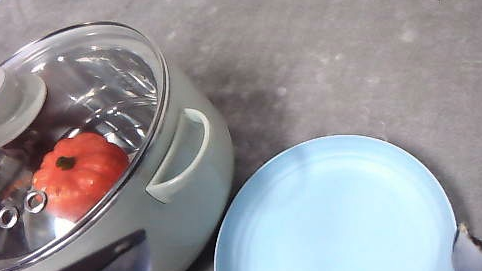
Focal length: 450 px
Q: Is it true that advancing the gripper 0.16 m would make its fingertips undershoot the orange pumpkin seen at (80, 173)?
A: Yes
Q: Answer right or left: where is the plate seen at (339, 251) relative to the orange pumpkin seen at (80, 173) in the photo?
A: right
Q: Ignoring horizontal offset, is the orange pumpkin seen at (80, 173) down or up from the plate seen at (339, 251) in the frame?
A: up
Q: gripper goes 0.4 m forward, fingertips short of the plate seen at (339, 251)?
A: No
